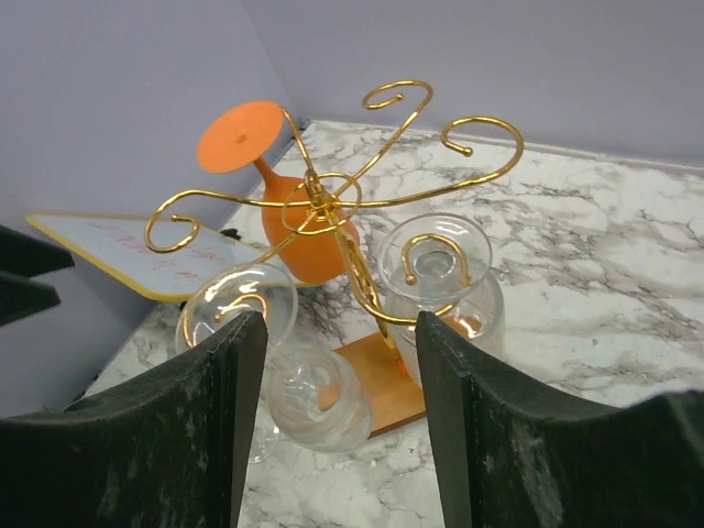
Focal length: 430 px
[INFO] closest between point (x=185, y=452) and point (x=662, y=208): point (x=185, y=452)
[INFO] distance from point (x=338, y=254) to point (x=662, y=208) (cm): 44
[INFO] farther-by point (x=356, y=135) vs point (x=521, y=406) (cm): 79
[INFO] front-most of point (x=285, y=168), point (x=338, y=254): point (x=338, y=254)
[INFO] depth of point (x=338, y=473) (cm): 50
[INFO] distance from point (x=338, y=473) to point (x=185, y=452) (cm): 47
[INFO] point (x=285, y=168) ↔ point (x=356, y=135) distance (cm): 16
